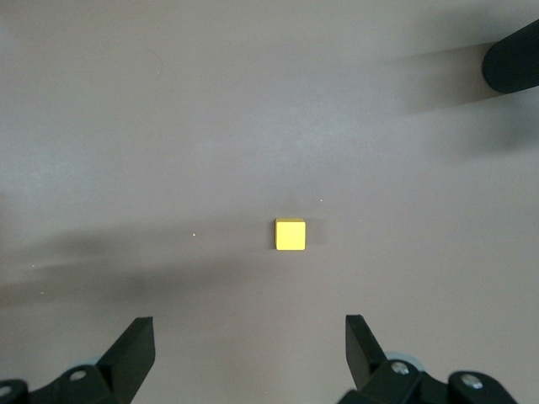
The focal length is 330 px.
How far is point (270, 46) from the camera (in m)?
0.571
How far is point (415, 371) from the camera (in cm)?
10.1
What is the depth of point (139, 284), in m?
0.618
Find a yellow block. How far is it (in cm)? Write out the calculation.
Location: (290, 229)
Opposite edges: (290, 218), (290, 249)
Size in the image = 249 - 218 = 31 px
Real size: about 5.5 cm
Depth = focal length * real size / size in the image = 330 * 5.5 / 31 = 58.5 cm
